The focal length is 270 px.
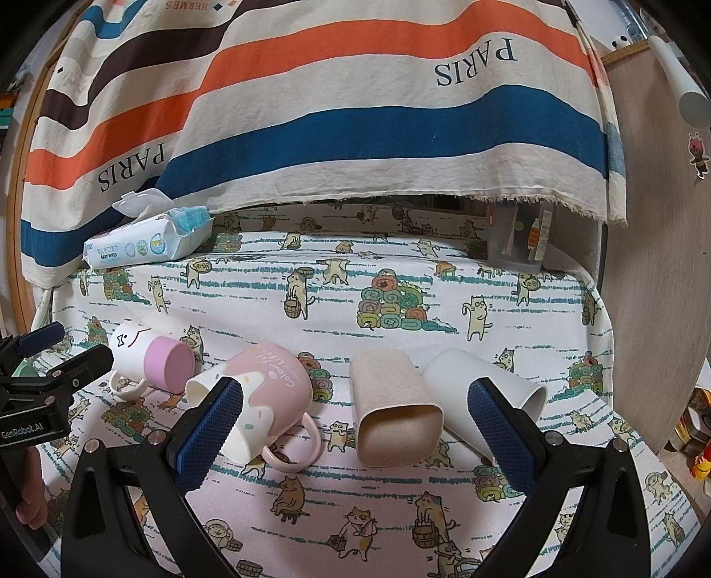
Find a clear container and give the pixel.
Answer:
(520,240)

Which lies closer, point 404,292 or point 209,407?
point 209,407

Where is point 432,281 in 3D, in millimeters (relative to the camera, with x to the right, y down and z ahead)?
(82, -20, 283)

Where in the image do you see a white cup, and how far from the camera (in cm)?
[457, 382], 22.5 cm

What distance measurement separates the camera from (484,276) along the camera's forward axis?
28.1 cm

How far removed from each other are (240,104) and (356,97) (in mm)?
155

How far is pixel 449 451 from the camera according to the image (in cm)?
21.7

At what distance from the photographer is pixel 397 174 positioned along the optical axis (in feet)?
0.96

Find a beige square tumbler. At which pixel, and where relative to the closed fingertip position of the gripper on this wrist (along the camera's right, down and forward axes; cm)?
(395, 408), offset (2.9, 4.6, 6.4)

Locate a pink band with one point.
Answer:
(150, 360)

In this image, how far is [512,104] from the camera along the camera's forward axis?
17.7 centimetres

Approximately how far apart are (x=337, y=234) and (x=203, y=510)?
1.185 feet

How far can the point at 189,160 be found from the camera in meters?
0.29

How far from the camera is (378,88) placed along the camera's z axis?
0.815ft

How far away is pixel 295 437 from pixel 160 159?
0.44 m

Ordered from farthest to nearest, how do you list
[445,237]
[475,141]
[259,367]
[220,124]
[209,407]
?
1. [445,237]
2. [220,124]
3. [475,141]
4. [259,367]
5. [209,407]

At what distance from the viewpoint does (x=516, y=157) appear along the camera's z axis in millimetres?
193

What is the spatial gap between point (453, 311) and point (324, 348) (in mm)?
147

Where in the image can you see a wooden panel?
(657,266)

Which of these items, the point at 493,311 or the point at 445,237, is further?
the point at 445,237

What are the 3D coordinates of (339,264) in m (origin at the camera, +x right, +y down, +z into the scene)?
(-0.016, -0.037, 0.282)

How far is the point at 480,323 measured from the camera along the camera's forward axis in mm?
288
